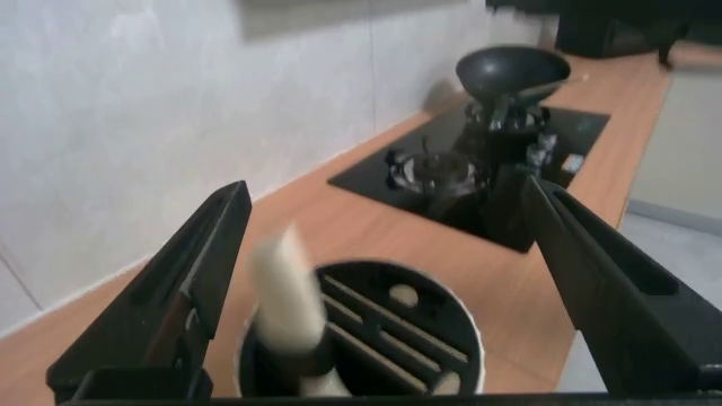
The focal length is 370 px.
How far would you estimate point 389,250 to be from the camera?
61.9 centimetres

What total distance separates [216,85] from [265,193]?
0.831 feet

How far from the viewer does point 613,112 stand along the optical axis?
1.018 m

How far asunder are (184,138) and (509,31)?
1.268 meters

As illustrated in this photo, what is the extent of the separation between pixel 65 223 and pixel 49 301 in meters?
0.121

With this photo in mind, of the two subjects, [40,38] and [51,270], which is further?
[51,270]

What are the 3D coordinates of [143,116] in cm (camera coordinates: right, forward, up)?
(-32.6, 55.5, 13.7)

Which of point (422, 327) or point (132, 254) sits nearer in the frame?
point (422, 327)

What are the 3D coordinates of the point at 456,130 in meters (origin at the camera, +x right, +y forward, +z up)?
(0.252, 0.954, 0.199)

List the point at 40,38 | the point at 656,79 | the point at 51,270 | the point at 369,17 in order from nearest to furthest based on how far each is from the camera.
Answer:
the point at 40,38, the point at 51,270, the point at 369,17, the point at 656,79

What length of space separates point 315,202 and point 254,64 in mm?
289

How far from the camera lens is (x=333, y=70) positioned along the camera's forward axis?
84.5 centimetres

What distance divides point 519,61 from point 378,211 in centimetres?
63.7

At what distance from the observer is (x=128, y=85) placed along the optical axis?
525 mm

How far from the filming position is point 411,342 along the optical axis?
0.694 feet

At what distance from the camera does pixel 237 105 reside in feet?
2.216

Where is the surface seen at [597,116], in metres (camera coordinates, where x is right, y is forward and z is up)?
(0.659, 1.005, 0.249)

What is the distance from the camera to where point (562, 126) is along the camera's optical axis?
955 millimetres

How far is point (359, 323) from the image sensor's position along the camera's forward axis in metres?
0.225

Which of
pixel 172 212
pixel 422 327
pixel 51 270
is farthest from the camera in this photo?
pixel 172 212

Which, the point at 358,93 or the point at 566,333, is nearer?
the point at 566,333

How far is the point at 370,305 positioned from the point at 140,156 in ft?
1.652

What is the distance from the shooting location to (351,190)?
789mm
